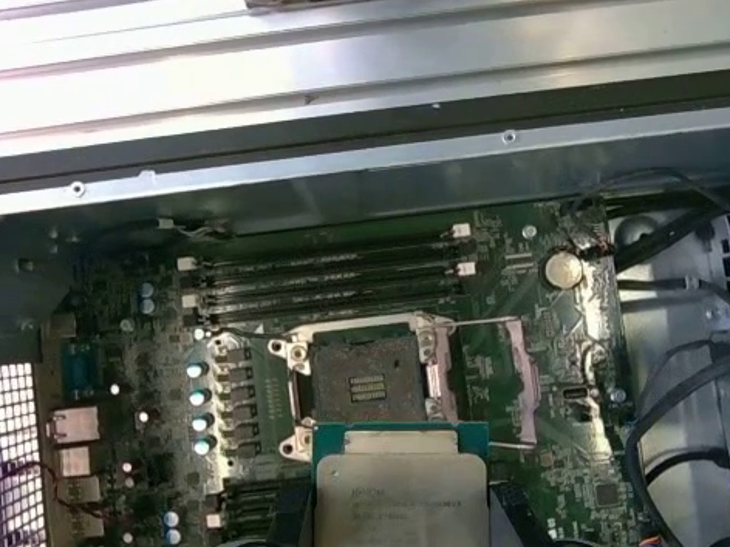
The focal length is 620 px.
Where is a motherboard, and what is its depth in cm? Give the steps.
Location: (217, 343)
Edges: (63, 391), (627, 382)
Span in pixels = √((627 - 63)² + (391 - 382)²) = 564 px
Physical span ≈ 30.4 cm
Depth = focal length × physical span / span in pixels = 620 × 30.4 / 564 = 33.4 cm
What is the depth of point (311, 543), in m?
0.149
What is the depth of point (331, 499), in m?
0.154
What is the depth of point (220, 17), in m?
0.380
